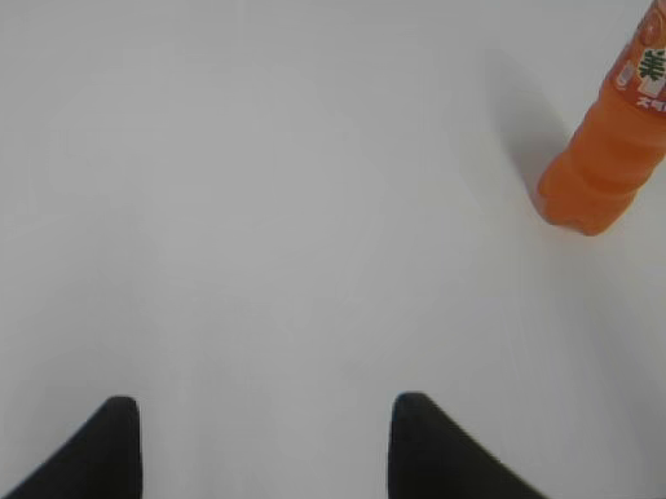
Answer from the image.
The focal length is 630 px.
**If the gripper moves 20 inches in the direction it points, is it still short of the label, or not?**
No

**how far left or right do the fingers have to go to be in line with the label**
The side-to-side move that centers the gripper on the label is 8.3 inches right.

